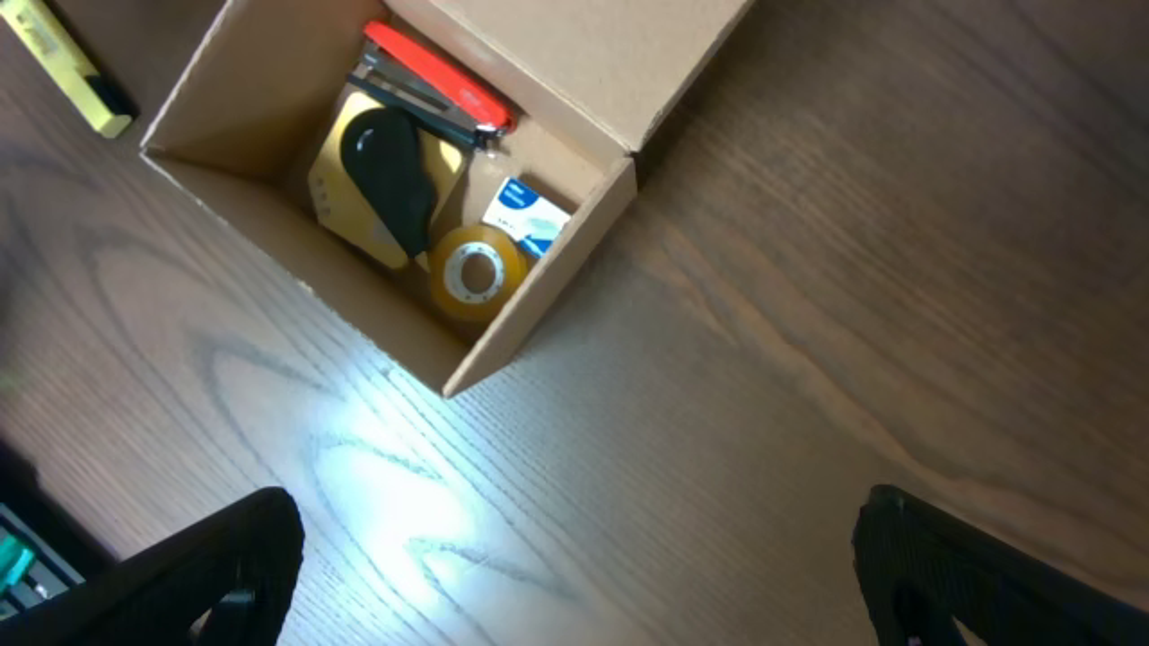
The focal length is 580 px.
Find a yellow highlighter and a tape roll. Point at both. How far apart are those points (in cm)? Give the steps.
Yellow highlighter: at (94, 96), depth ≈ 36.5 cm
Tape roll: at (476, 244), depth ≈ 33.4 cm
Offset across the image ≈ 26.7 cm
Depth offset = 36.5 - 33.4 = 3.1 cm
Total distance = √(offset across the image² + depth offset²) = √(26.7² + 3.1²) = 26.9 cm
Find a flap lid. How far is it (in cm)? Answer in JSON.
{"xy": [616, 52], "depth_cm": 23.5}
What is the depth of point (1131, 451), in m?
0.309
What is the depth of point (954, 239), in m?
0.316
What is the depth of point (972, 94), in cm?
31.0
